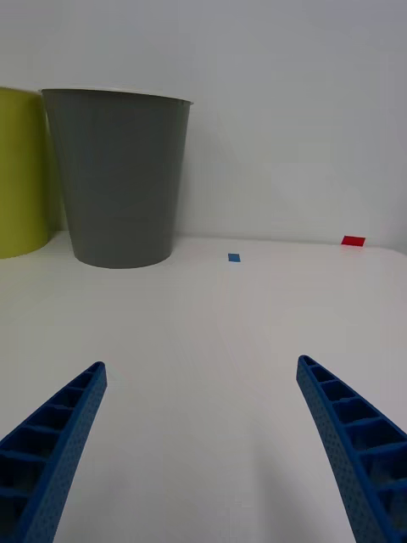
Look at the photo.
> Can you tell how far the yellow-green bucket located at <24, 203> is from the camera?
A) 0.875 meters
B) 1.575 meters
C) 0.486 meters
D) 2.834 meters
C
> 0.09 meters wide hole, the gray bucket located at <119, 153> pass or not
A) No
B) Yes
A
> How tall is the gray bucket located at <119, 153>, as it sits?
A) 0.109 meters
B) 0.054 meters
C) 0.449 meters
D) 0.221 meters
D
